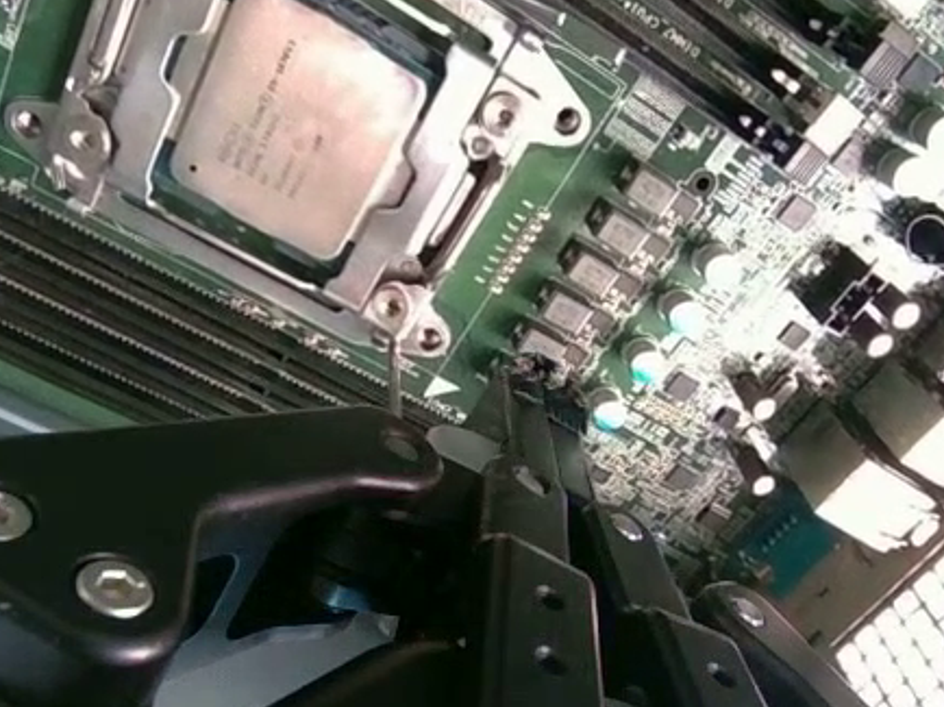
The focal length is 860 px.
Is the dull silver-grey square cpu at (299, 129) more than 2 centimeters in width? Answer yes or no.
Yes.
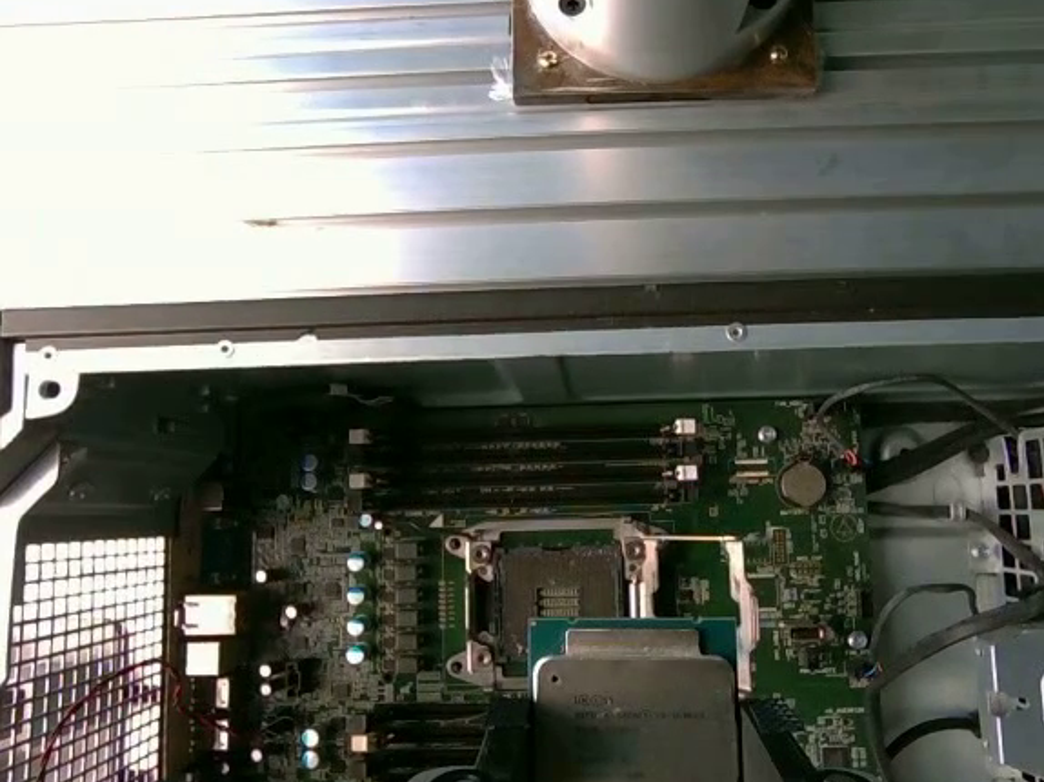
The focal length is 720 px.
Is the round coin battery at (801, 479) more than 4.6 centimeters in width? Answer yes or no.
No.
